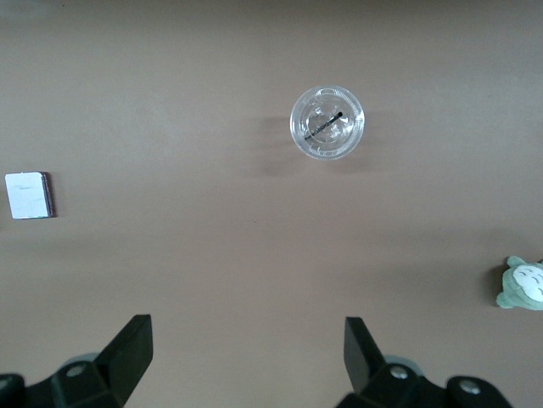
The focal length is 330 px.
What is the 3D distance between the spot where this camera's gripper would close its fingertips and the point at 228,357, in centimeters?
54.0

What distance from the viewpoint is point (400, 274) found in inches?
23.58

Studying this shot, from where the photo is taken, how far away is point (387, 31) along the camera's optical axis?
546mm

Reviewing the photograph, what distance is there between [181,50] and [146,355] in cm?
55.6

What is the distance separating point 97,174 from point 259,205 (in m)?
0.310

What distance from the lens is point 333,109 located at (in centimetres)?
43.8

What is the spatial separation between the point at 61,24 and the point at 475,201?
2.616 ft

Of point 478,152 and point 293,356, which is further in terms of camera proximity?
point 293,356

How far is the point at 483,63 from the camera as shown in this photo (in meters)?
0.543

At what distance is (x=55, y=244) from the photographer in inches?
24.98

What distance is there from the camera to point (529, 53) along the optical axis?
537mm

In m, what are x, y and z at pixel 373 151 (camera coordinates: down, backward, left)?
(-0.094, -0.574, -0.175)

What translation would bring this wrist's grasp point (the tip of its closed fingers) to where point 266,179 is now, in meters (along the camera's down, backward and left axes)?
(-0.106, -0.427, 0.001)

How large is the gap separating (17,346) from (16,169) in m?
0.362

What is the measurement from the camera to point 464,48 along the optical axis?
1.777 ft

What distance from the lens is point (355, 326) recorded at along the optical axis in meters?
0.136

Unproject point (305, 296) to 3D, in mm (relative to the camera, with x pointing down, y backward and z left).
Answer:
(170, -616, -60)

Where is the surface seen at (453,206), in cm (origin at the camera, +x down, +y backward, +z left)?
(0.1, -57.7, -31.8)

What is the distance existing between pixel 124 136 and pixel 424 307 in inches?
25.04

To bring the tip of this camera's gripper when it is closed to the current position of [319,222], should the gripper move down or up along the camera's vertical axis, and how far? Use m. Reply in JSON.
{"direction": "up", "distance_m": 0.029}

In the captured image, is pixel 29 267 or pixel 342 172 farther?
pixel 29 267

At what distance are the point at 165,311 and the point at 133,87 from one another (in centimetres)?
42.4

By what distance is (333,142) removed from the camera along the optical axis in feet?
1.458

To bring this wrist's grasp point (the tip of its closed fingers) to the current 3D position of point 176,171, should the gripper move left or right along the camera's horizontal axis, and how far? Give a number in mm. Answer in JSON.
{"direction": "left", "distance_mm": 166}

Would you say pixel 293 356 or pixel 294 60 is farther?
pixel 293 356
